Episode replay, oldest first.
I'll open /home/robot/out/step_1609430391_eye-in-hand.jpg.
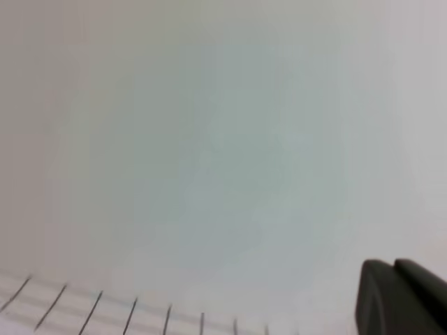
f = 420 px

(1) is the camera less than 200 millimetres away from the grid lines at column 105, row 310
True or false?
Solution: false
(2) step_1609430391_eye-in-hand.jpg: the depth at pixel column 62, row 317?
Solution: 504 millimetres
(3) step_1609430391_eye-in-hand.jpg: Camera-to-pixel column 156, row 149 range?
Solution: 531 millimetres
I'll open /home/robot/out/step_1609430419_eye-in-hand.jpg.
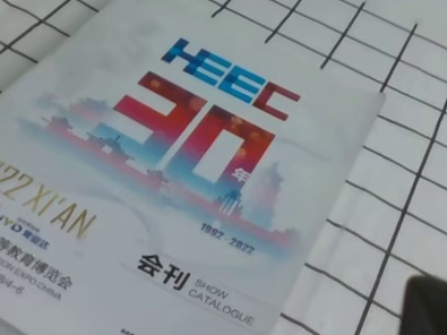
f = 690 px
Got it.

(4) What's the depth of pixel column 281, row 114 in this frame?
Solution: 474 millimetres
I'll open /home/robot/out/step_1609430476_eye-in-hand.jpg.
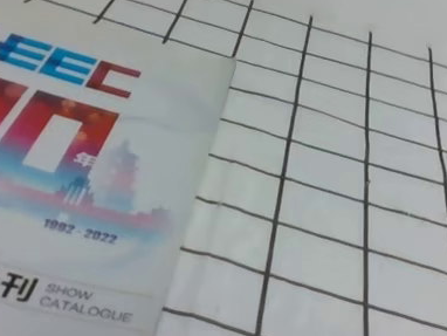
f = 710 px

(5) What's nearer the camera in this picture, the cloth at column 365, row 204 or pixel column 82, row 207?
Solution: pixel column 82, row 207
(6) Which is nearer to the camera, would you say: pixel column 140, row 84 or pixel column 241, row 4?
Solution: pixel column 140, row 84
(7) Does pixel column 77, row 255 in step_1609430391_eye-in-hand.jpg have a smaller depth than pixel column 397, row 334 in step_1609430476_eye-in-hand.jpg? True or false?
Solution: false
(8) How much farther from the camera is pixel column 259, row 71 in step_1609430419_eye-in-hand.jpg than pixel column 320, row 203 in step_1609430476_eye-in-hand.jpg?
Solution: 112 millimetres
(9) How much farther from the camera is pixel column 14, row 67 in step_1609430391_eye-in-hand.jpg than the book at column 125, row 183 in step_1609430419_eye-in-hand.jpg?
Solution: 115 millimetres
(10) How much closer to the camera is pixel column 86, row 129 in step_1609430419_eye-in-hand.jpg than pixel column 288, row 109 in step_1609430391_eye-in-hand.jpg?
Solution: 101 millimetres
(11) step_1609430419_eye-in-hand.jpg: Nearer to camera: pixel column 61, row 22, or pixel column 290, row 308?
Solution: pixel column 290, row 308
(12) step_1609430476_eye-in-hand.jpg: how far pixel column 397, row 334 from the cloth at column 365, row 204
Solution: 90 millimetres
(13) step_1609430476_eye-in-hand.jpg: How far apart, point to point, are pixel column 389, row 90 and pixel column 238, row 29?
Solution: 115 millimetres
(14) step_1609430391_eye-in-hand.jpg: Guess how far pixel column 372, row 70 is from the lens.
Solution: 487 millimetres
